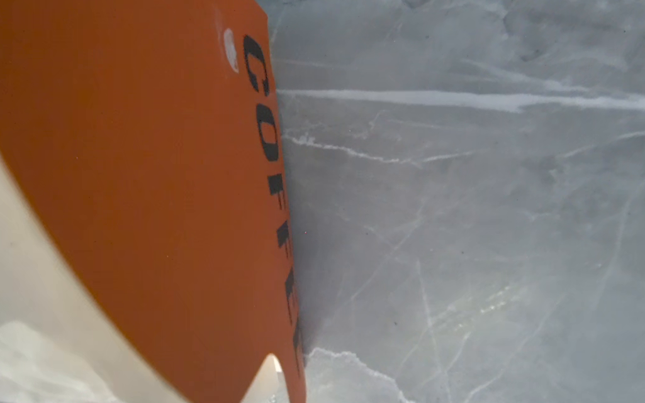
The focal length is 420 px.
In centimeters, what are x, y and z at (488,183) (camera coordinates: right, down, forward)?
(5.5, -0.6, 15.6)

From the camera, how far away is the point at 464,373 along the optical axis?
0.161 m

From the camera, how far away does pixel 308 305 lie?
0.160 metres

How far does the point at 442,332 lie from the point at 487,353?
1.6 cm

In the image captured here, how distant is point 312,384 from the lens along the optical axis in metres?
0.163

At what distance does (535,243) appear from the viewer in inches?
6.19

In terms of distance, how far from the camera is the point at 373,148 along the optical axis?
157mm

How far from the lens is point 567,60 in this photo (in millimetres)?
153

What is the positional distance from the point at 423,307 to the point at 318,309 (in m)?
0.037

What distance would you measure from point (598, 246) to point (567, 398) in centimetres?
5.0

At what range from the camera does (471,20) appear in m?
0.153

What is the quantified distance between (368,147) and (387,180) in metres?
0.013

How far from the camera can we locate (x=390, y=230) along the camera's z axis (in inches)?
6.23

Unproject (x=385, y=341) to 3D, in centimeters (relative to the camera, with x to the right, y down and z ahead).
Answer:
(2.1, 4.8, 16.1)
